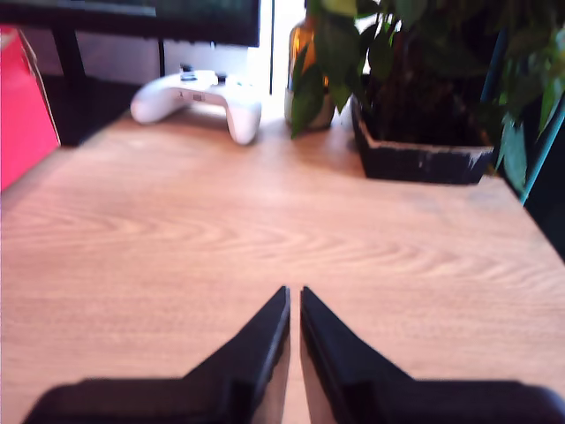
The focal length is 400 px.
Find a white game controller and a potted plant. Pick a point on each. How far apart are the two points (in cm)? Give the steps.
White game controller: pixel (165, 94), depth ≈ 47.8 cm
Potted plant: pixel (418, 132), depth ≈ 46.0 cm
Difference across the image ≈ 29.9 cm
Depth difference = 47.8 - 46.0 = 1.8 cm
Total distance = sqrt(difference across the image^2 + depth difference^2) = sqrt(29.9^2 + 1.8^2) = 30.0 cm
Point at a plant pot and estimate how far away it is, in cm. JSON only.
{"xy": [440, 163], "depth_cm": 39.1}
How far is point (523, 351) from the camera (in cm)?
25.2
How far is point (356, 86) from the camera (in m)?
0.397
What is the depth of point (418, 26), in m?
0.357
